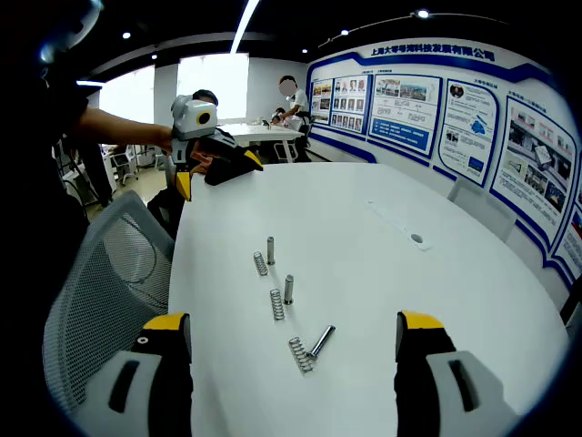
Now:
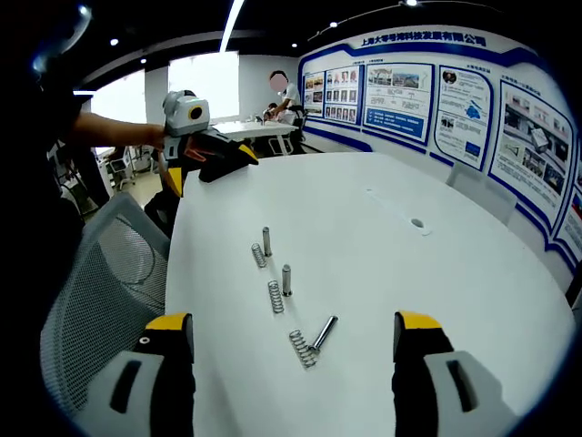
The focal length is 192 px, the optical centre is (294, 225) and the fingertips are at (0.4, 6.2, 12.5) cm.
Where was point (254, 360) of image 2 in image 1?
[253, 364]
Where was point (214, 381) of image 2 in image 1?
[207, 384]
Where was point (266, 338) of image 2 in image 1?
[266, 343]
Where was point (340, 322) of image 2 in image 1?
[337, 331]
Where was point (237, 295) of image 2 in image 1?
[239, 301]
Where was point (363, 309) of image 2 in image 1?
[360, 319]
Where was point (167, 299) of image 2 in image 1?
[171, 301]
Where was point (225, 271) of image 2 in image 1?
[227, 277]
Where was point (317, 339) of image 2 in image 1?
[315, 346]
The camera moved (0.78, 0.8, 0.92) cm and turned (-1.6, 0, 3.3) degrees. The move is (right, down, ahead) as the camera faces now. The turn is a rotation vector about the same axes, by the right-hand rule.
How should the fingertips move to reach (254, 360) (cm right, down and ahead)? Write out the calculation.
In image 1: (253, 364)
Lens distortion: too large to triangulate
Estimated depth ≈ 18.8 cm
Right of the camera ≈ -4.9 cm
Down from the camera ≈ 16.4 cm
From the fingertips = (right, down, depth) − fingertips = (-4.9, 16.4, 18.8) − (0.4, 6.2, 12.5) = (-5.3, 10.2, 6.3) cm
Between the fingers? no
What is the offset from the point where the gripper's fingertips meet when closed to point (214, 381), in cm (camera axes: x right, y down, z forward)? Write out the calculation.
In image 1: (207, 384)
Lens distortion: too large to triangulate
Estimated depth ≈ 15.6 cm
Right of the camera ≈ -9.5 cm
Down from the camera ≈ 18.5 cm
From the fingertips = (right, down, depth) − fingertips = (-9.5, 18.5, 15.6) − (0.4, 6.2, 12.5) = (-9.9, 12.3, 3.1) cm
Between the fingers? no
